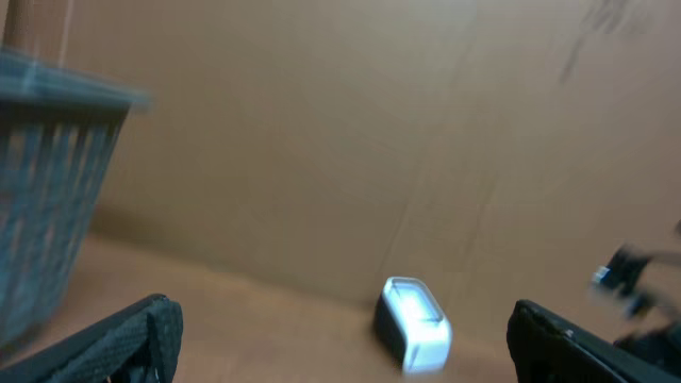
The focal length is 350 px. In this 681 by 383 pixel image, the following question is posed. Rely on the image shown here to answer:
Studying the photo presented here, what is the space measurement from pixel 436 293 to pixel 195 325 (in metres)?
0.437

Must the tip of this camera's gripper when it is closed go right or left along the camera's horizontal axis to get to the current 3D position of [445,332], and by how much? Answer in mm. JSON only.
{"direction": "right", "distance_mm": 163}

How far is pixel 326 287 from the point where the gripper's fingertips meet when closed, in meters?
0.591

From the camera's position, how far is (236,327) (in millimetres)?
498

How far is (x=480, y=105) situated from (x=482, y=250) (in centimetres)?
27.2

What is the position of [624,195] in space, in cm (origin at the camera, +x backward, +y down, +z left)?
(-65.7, 0.6, -54.3)

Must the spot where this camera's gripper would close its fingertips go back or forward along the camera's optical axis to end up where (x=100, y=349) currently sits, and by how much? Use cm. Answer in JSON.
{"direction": "back", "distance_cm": 2.8}

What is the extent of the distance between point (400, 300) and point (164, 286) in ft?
1.232

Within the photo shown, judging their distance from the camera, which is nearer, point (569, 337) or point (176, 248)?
point (569, 337)

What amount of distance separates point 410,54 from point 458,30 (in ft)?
0.302

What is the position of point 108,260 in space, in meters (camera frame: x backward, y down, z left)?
(-0.565, 0.112, 0.386)

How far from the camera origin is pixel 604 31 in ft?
1.979

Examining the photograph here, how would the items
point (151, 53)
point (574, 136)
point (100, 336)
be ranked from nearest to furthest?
point (100, 336) → point (151, 53) → point (574, 136)

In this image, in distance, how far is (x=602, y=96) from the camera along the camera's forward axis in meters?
0.623

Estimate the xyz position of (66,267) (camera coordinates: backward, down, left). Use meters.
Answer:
(-0.352, 0.077, 0.283)

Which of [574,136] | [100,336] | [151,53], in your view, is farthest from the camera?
[574,136]

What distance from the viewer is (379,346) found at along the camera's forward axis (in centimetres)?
55.9

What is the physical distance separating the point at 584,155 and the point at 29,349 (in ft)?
2.823

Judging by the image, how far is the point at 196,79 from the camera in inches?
23.47

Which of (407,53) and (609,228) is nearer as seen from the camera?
(407,53)

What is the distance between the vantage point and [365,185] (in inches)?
24.99

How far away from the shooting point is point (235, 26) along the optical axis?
0.583m

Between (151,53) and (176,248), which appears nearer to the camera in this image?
(151,53)

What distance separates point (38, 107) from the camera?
0.230 m

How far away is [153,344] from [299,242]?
569 mm

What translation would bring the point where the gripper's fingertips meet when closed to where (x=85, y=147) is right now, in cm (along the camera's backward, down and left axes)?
(-21.1, -7.4, 22.8)

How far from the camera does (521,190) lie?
0.647m
